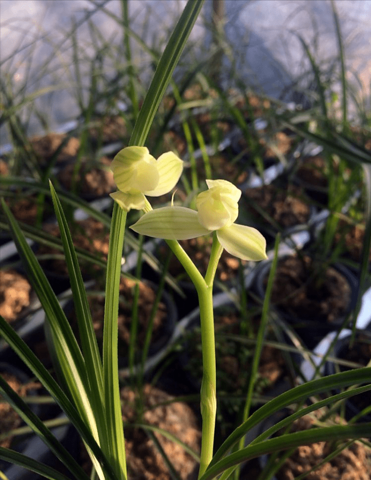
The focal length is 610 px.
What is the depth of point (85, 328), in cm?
26.8
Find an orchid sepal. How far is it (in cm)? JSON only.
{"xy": [170, 224], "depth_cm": 23.8}
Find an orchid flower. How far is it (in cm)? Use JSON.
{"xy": [207, 221], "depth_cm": 23.8}
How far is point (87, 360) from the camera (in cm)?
27.0
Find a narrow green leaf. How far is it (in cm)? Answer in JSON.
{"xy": [82, 311], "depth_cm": 26.7}
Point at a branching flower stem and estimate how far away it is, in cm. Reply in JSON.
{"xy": [206, 341], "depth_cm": 25.5}
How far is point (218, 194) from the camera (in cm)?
24.2
